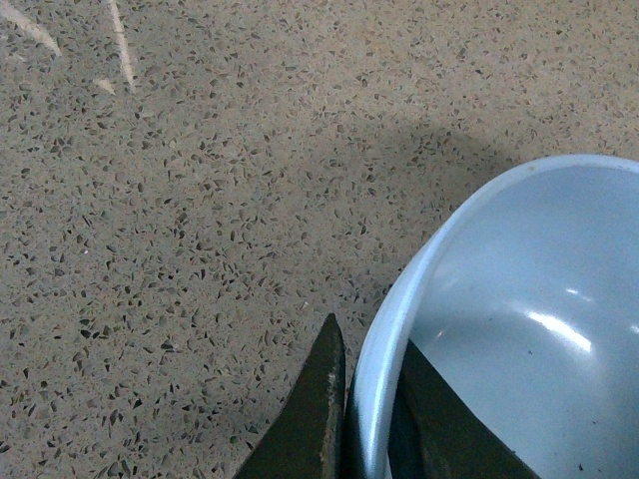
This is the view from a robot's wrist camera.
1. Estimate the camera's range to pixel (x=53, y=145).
about 0.125 m
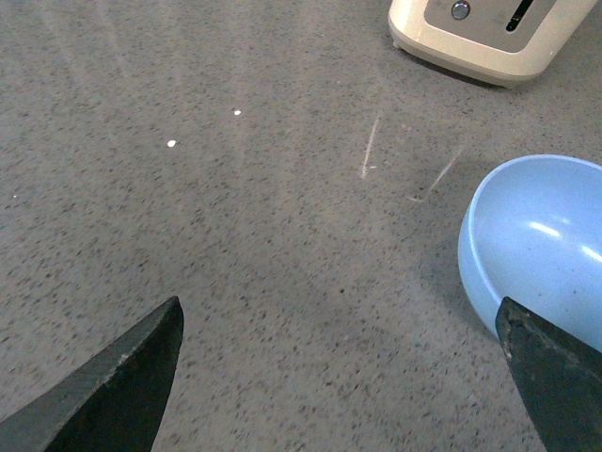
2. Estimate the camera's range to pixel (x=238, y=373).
about 0.202 m
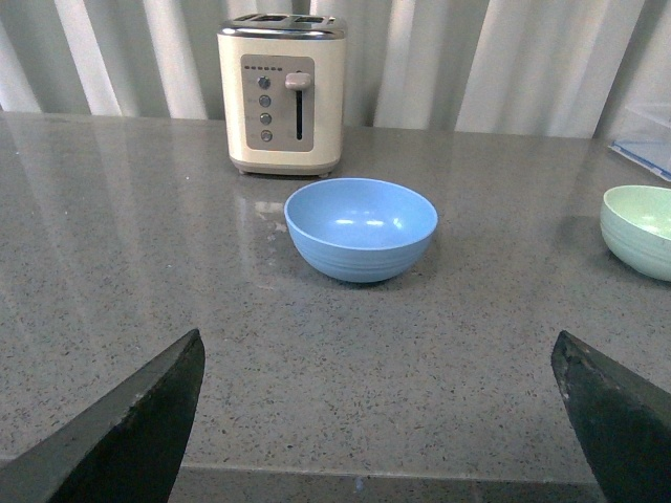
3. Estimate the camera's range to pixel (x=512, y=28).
about 0.689 m
